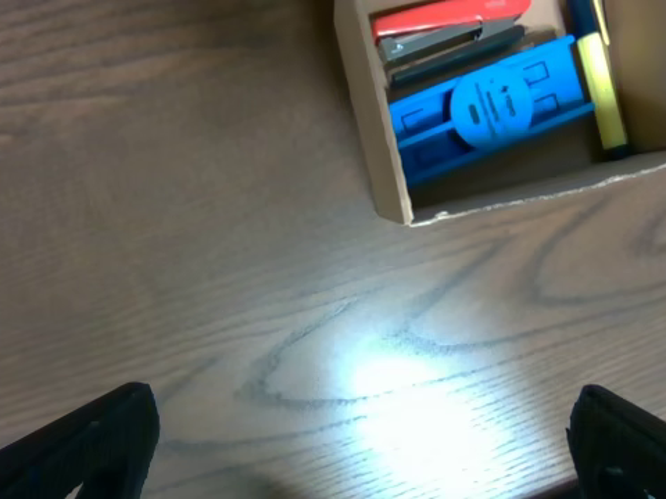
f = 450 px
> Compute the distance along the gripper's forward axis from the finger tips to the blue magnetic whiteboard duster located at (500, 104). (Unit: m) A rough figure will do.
0.22 m or so.
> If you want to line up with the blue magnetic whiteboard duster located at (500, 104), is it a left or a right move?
Right, judging by the image.
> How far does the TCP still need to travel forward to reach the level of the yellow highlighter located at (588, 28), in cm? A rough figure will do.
26 cm or so.
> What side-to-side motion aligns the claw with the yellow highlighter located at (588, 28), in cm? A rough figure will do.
Just about 15 cm to the right.
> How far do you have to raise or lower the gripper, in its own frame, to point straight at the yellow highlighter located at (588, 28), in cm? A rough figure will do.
You'd move 7 cm up.
